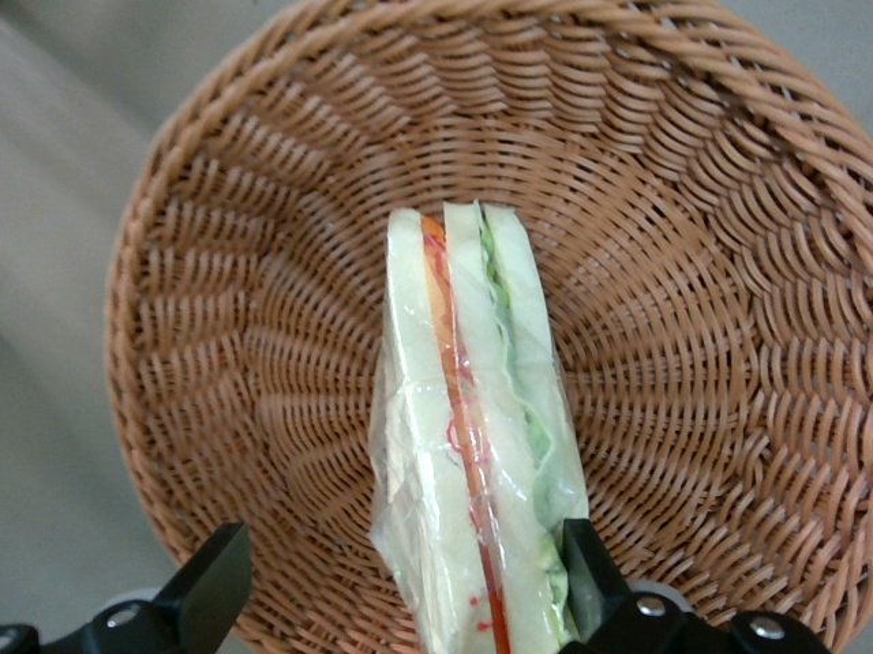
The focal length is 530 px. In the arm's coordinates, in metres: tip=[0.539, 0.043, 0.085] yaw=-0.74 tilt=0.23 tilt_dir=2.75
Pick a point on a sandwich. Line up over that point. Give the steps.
Sandwich: at (471, 409)
Where the gripper would land: (401, 503)
Offset right in the image ≈ 0.021 m
Offset up in the image ≈ 0.033 m
Image right, in the arm's axes = (cos(yaw), sin(yaw)) = (cos(-0.74), sin(-0.74)) = (0.738, -0.674)
Image up, in the arm's axes = (-sin(yaw), cos(yaw)) = (0.674, 0.738)
Move = offset right · image right + offset up · image up = 0.021 · (0.738, -0.674) + 0.033 · (0.674, 0.738) = (0.038, 0.010) m
Goal = tip + move = (0.539, 0.043) + (0.038, 0.010) = (0.577, 0.053) m
Distance to move = √(0.038² + 0.010²) = 0.039 m
Lined up before moving (within 0.02 m)? 0.039 ≥ 0.02, so no
